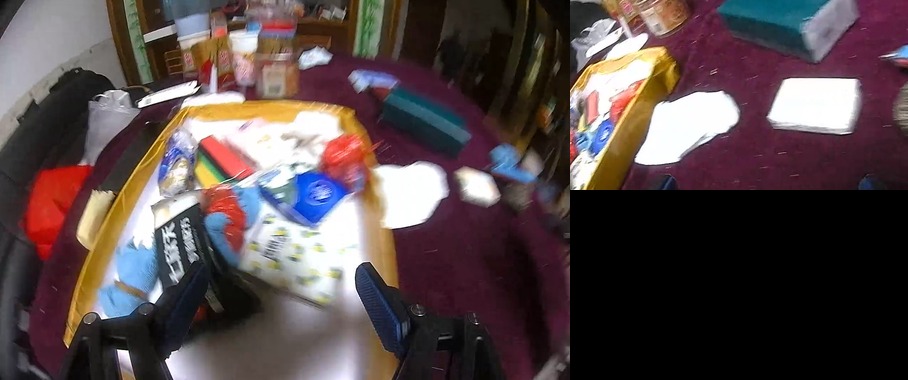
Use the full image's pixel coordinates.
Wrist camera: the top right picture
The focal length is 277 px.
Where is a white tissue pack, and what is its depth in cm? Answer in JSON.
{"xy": [815, 106], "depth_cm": 22.4}
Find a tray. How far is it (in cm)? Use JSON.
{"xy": [604, 177], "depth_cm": 24.0}
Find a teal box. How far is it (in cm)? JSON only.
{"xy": [788, 15], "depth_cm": 26.2}
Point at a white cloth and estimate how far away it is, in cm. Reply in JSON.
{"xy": [690, 123], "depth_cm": 26.0}
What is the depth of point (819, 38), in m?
0.264
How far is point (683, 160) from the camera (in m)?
0.257
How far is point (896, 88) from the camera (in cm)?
22.3
